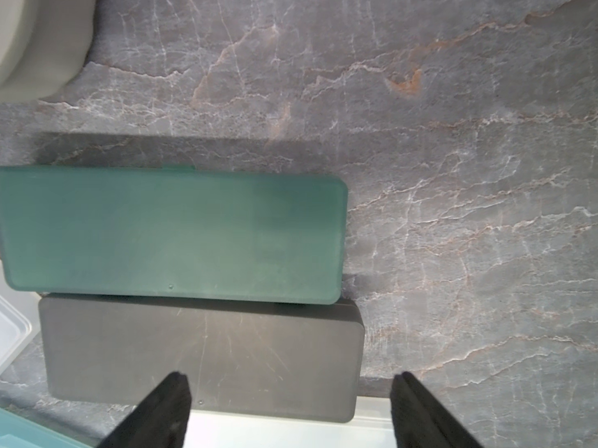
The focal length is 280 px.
To get the dark grey case seen at (267, 358) to the green case seen at (191, 233), which way does it have to go in the frame: down or up? Up
Is the dark grey case seen at (267, 358) to the right of the parallel jaws? No
Does the green case seen at (191, 233) lie to the left of the claw here? Yes
